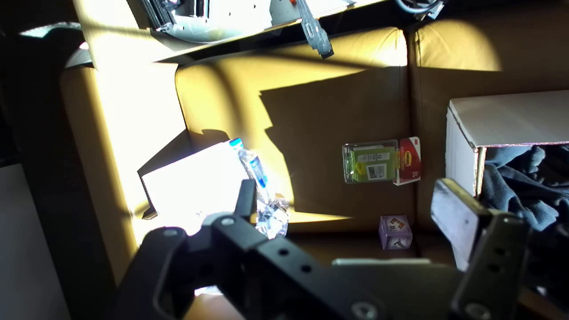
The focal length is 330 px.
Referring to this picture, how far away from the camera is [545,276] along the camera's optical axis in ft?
0.38

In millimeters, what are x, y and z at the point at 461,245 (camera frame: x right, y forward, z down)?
(73, 137, 35)

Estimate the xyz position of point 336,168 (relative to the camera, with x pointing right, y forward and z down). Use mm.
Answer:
(122, 796, 18)

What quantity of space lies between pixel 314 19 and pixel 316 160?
36.1cm

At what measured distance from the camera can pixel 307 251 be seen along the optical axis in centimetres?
86.3

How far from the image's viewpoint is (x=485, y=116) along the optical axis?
0.56 meters

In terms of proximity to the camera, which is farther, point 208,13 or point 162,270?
point 208,13

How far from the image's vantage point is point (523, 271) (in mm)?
87

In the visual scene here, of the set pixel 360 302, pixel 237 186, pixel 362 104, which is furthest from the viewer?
pixel 237 186

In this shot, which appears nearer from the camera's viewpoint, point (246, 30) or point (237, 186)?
point (246, 30)

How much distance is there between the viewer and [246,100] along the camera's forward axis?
0.81m

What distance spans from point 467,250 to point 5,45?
2.00 m

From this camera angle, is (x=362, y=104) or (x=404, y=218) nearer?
(x=362, y=104)

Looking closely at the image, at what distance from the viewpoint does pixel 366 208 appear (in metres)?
0.83

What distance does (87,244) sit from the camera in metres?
1.68

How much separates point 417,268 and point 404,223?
2.507 ft

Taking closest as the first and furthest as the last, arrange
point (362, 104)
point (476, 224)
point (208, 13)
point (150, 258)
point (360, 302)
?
point (360, 302)
point (150, 258)
point (476, 224)
point (208, 13)
point (362, 104)

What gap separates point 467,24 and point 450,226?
0.68 meters

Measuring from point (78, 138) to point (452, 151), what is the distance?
756mm

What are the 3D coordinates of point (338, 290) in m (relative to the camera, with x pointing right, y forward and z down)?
(0.012, 0.076, 0.030)

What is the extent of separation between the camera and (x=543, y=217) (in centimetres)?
45.8

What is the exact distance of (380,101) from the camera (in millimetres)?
739

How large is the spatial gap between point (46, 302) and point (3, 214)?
524mm
